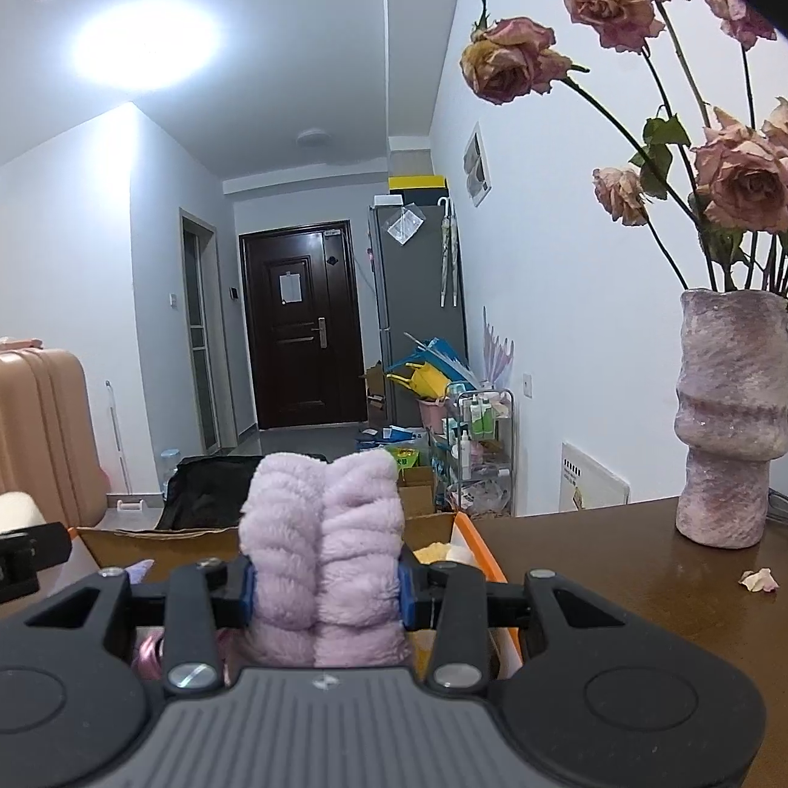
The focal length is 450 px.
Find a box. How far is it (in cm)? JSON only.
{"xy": [418, 482], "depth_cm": 214.9}
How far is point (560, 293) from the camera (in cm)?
119.0
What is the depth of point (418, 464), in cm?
256.3
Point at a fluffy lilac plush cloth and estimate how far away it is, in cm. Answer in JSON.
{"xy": [320, 531], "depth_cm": 12.0}
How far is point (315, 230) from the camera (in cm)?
433.7
